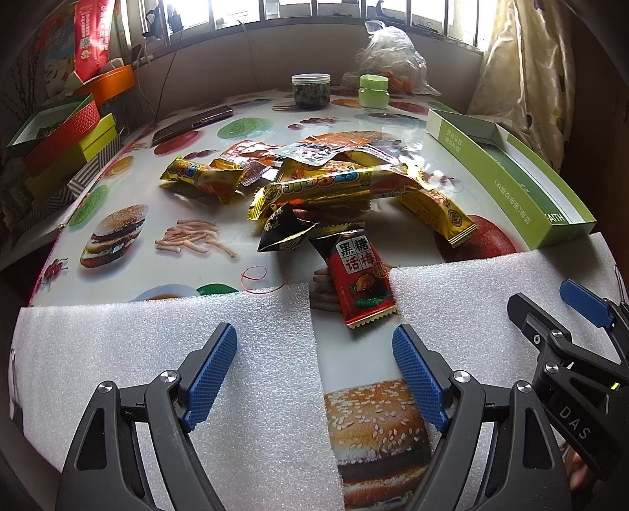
<question>The direction from the plastic bag at (403, 68) to the long gold snack bar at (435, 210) in the image: down or up?
a) up b) down</question>
<answer>b</answer>
<question>Up or down: where is the plastic bag at (403, 68) in the image relative to the green box at (492, 147)?
a) up b) down</question>
<answer>a</answer>
<question>In camera terms, the target is the long gold snack bar at (435, 210): what left/right, up/down and forward/back move should the red packet at (359, 274) make to get there?
a) 6.5 centimeters to the left; 4.5 centimeters down; 2.5 centimeters forward b) 6.5 centimeters to the right; 4.5 centimeters down; 2.5 centimeters forward c) 6.5 centimeters to the right; 4.5 centimeters up; 2.5 centimeters forward d) 6.5 centimeters to the left; 4.5 centimeters up; 2.5 centimeters forward</question>
<answer>c</answer>
